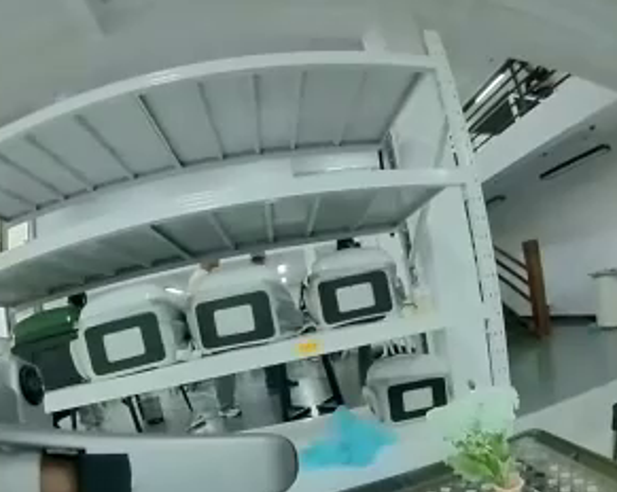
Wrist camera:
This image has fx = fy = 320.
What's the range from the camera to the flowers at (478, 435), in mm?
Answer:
about 340 mm
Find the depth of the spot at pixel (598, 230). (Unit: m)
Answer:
about 3.308 m
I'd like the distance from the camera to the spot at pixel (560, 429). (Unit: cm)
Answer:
about 127.8 cm
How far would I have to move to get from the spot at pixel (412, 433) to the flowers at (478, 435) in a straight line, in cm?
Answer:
about 68.4 cm
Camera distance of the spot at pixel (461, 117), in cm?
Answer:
about 101.2 cm
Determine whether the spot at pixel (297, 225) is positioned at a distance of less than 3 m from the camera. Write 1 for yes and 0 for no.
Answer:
1
